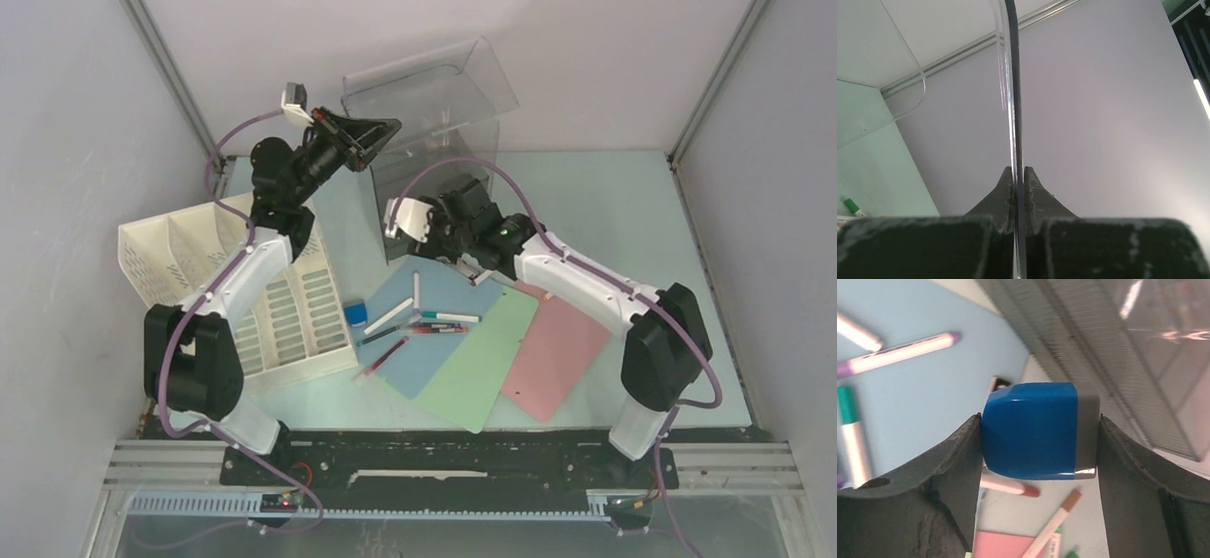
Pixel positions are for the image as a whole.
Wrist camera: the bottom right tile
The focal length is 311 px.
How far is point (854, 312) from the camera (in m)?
0.26
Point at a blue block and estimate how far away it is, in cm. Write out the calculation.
Position in the image: (1028, 436)
Edges: (1040, 382), (1040, 480)
Size in the image = 480 - 382 = 98 px
True size ≈ 4.4 cm
Depth = focal length * true size / size in the image = 311 * 4.4 / 98 = 14.0 cm
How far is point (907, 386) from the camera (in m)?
0.28
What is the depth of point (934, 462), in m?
0.09
